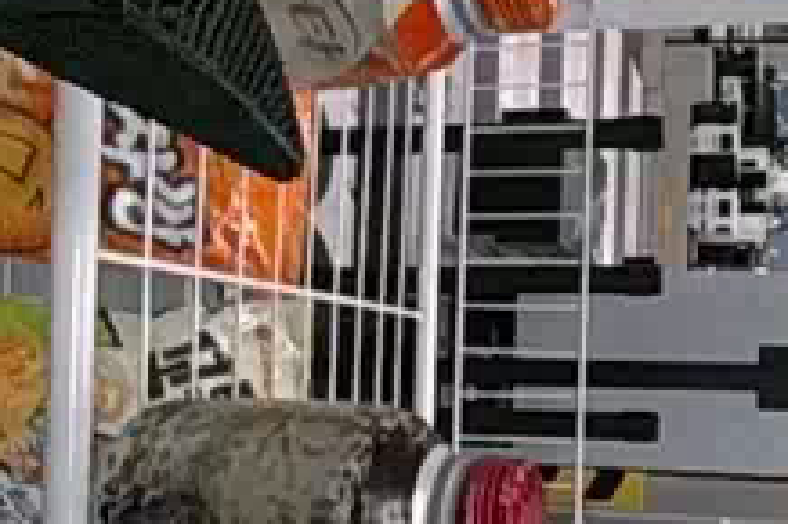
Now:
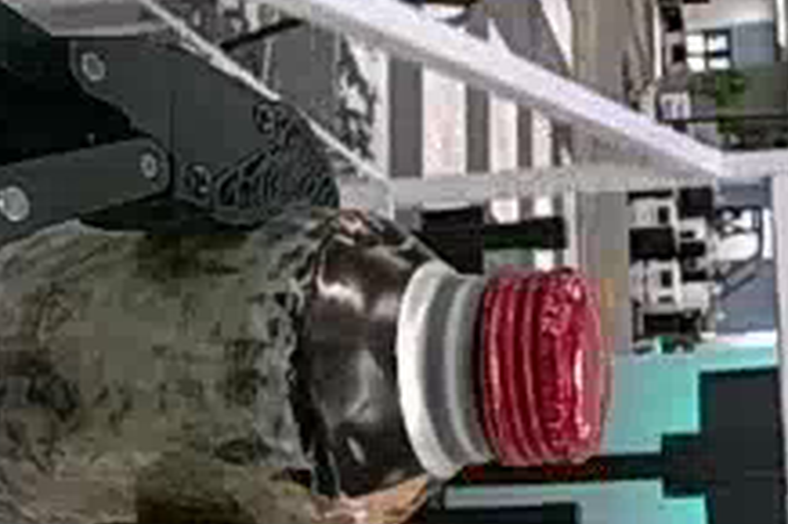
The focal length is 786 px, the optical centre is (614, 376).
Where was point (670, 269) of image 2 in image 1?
[729, 198]
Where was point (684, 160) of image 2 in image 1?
out of view
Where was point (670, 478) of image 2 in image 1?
[763, 391]
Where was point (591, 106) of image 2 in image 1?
out of view
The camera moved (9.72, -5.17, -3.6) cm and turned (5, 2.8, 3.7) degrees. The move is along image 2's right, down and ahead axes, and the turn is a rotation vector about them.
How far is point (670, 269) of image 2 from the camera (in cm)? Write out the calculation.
In image 1: (729, 198)
Lens distortion: small
Corrected for the turn = (729, 198) rotated by (-5, -2.8, -3.7) degrees = (679, 264)
Parallax in x = 679 − 670 = 9 px, too small to triangulate
Depth ≈ 888.5 cm
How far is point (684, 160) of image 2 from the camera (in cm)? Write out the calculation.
In image 1: out of view, so can't triangulate
Depth ≈ 44.8 cm
